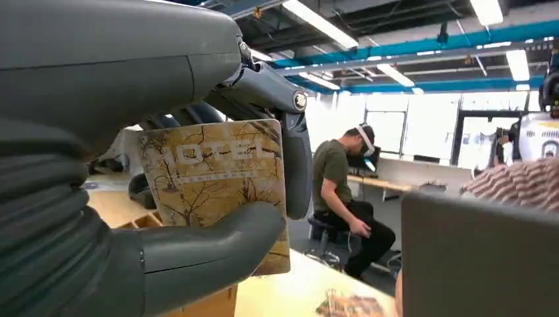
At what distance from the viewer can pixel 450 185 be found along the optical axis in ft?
8.178

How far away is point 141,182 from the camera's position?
982 millimetres
